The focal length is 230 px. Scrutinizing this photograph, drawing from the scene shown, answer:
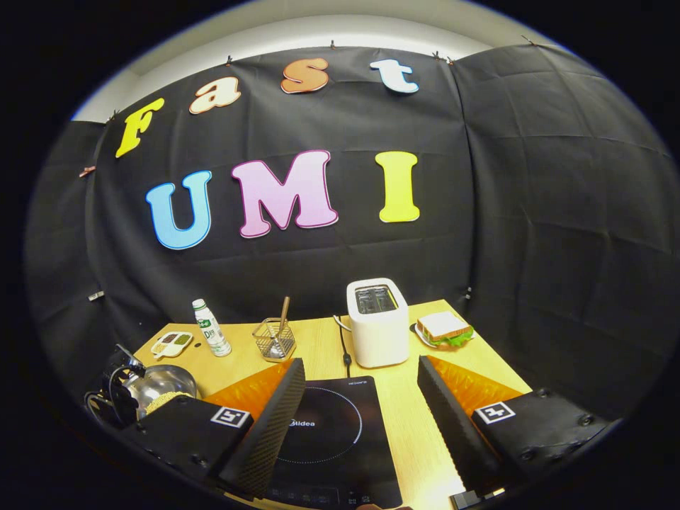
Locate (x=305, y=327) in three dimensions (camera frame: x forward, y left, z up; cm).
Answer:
(68.9, 11.2, -26.0)

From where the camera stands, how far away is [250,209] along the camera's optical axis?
75.8cm

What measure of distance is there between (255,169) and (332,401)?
81.1 cm

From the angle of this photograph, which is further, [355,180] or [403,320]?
[355,180]

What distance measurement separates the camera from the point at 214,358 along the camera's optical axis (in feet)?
1.77

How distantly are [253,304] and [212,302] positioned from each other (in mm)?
186

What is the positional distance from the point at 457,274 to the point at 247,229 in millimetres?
895

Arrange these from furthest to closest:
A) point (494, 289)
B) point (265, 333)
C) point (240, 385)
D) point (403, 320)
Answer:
point (494, 289) > point (265, 333) > point (403, 320) > point (240, 385)

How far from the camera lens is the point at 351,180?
0.79 m

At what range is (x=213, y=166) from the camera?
2.293 feet

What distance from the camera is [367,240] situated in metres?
0.84

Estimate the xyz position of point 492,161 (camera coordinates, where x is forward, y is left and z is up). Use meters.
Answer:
(0.716, -0.622, 0.449)

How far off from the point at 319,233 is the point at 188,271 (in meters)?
0.56

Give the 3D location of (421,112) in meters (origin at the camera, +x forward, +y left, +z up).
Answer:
(0.776, -0.340, 0.719)

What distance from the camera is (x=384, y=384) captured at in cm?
38.9

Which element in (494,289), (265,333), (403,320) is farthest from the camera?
(494,289)

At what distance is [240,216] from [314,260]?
332 mm

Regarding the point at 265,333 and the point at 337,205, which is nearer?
the point at 265,333

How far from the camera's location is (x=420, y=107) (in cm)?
77.2

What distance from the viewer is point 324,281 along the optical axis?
0.85 m

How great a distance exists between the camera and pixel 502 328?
744 millimetres

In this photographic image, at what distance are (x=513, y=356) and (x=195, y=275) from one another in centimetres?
137.8

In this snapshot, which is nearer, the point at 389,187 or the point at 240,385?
the point at 240,385
